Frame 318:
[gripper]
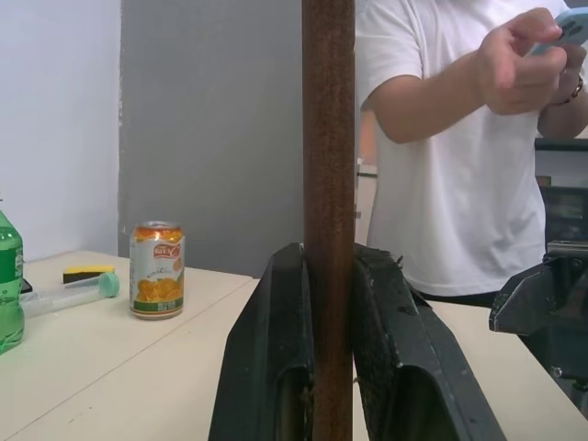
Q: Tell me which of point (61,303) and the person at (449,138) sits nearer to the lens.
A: point (61,303)
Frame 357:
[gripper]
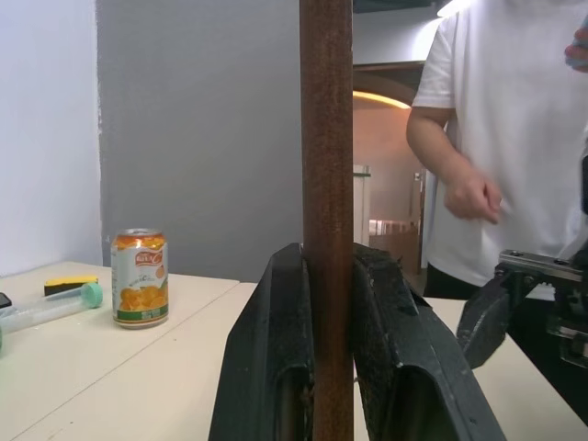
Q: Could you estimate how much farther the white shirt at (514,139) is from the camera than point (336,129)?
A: 0.560 metres
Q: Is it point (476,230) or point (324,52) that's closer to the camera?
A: point (324,52)
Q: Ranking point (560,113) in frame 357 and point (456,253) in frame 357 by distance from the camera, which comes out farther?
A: point (456,253) in frame 357
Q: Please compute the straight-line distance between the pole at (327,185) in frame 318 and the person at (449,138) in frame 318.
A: 0.592 metres
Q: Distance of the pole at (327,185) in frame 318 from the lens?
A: 0.079 metres
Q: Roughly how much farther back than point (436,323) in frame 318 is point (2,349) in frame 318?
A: 0.266 metres
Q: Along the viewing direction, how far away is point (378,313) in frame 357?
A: 0.066 metres
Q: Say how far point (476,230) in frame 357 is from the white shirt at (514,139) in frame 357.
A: 0.176 metres
